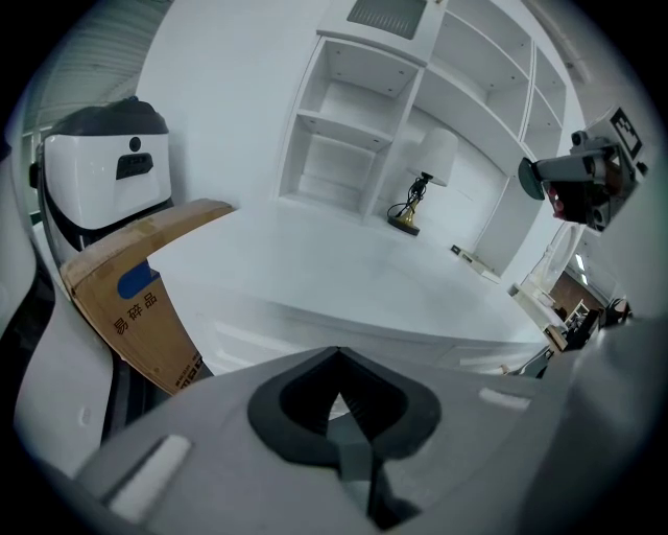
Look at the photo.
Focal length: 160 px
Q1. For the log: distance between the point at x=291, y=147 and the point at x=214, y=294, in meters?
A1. 0.43 m

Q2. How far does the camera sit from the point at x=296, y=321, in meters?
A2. 0.14 m

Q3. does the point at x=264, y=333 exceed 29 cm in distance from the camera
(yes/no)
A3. No

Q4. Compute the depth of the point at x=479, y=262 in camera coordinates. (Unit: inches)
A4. 22 in

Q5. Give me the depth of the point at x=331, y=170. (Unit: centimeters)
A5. 57 cm

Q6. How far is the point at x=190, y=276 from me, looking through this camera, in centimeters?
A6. 12 cm

